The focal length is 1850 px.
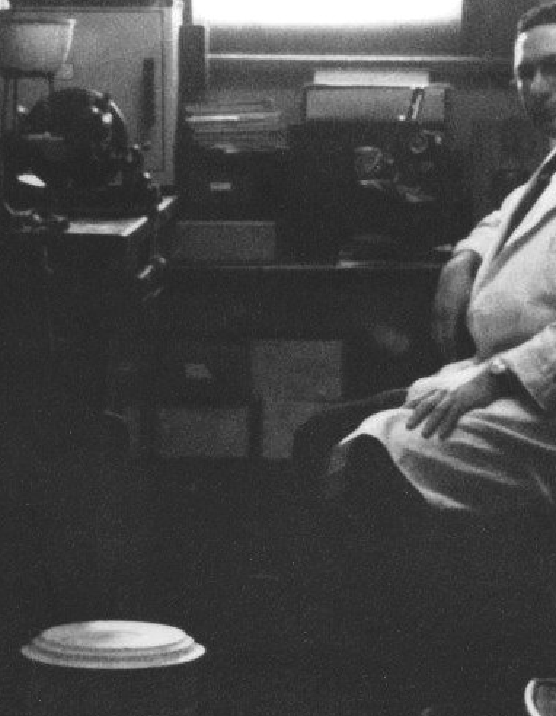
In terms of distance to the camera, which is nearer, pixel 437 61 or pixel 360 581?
pixel 360 581

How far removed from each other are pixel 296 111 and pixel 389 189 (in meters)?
0.72

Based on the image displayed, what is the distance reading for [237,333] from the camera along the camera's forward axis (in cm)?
540

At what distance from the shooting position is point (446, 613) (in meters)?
4.31

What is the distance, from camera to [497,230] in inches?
169

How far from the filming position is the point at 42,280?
3760 millimetres

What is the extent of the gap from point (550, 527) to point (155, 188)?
4.67ft

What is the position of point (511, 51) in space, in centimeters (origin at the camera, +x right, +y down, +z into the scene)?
(74, -98, 583)

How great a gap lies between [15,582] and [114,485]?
1.27 ft

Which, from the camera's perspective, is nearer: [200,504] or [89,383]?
[89,383]

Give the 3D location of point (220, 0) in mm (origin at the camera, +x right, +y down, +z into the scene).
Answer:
(-189, -1168, 6025)

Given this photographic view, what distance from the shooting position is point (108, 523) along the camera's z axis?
410cm

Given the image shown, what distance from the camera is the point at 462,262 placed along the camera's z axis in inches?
168

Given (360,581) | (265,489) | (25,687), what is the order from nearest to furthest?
1. (25,687)
2. (360,581)
3. (265,489)

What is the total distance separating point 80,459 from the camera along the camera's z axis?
3927mm

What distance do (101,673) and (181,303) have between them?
8.80 ft

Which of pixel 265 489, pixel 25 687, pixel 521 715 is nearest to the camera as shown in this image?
pixel 25 687

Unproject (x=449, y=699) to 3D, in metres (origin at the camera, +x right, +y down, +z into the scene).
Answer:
(0.34, 0.68, 3.70)

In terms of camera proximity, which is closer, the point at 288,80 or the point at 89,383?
the point at 89,383

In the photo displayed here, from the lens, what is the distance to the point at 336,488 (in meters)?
3.65

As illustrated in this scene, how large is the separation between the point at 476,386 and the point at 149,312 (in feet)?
4.63

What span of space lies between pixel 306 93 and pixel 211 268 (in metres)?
0.74

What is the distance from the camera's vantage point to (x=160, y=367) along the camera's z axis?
5.47 metres
